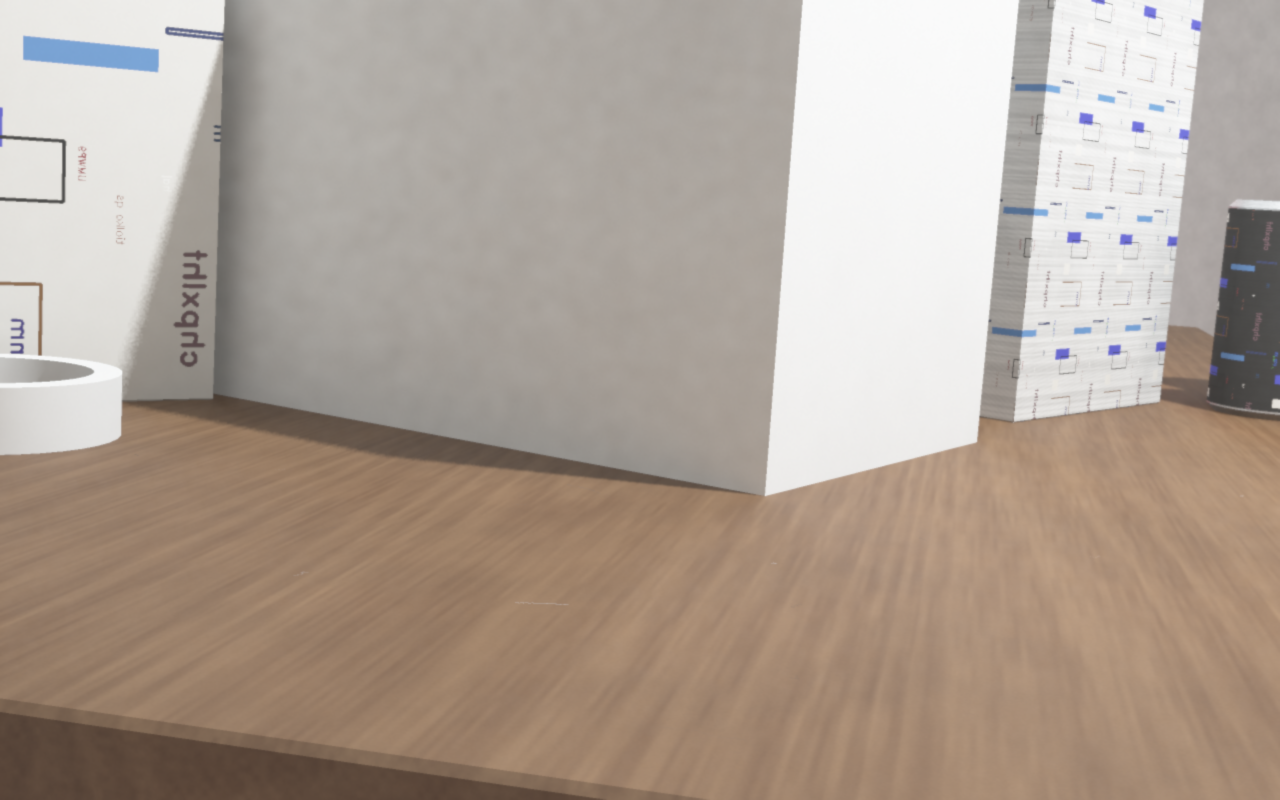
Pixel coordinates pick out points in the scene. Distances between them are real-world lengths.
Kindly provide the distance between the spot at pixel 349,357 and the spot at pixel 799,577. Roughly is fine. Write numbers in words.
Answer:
Thirty centimetres.
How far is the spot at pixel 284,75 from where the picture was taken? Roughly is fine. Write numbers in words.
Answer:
Seventy centimetres.
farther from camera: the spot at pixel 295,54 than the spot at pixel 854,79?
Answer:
Yes.
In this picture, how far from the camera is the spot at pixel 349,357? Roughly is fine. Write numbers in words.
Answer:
Sixty-nine centimetres.
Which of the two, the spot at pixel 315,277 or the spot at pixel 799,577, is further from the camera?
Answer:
The spot at pixel 315,277.
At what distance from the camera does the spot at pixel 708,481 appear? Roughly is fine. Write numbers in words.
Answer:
Fifty-nine centimetres.
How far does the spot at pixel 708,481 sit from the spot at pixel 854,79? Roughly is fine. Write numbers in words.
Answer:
Sixteen centimetres.
